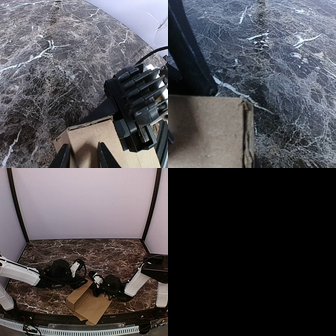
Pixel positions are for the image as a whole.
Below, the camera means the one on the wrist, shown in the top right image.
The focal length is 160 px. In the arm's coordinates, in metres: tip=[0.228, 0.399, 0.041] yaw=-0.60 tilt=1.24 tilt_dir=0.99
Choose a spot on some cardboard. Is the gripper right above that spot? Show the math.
Cardboard: at (199, 141)
Spot straight below the gripper: (242, 158)
Gap right in the image ≈ -0.012 m
Gap up in the image ≈ -0.012 m, ignoring height (the point only appears above the landing spot because of the viewpoint)
Image right, in the arm's axes = (cos(yaw), sin(yaw)) = (cos(-0.60), sin(-0.60)) = (0.825, -0.565)
Image up, in the arm's axes = (-sin(yaw), cos(yaw)) = (0.565, 0.825)
Move = gap right · image right + gap up · image up = -0.012 · (0.825, -0.565) + (-0.012) · (0.565, 0.825) = (-0.017, -0.003) m
Goal = tip + move = (0.228, 0.399) + (-0.017, -0.003) = (0.211, 0.396) m
Distance to move = √((-0.017)² + (-0.003)²) = 0.017 m
Lined up (within 0.02 m)? 0.017 < 0.02, so yes
